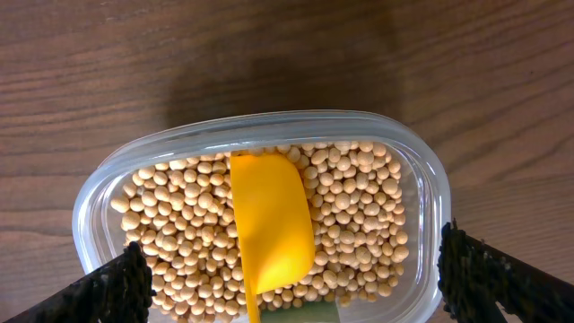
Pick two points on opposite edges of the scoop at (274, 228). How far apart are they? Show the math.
Physical size ≈ 6.5 cm
Edges: (264, 152), (282, 287)
Size in the image = √((282 − 264)² + (287 − 152)²) = 136 px
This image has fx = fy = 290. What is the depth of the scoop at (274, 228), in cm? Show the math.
Depth = focal length × physical size / size in the image = 290 × 6.5 / 136 = 13.9 cm
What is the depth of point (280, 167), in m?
0.131
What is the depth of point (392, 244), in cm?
14.9
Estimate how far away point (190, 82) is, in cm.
17.5
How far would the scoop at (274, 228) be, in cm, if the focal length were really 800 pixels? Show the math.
Depth = focal length × physical size / size in the image = 800 × 6.5 / 136 = 38.2 cm
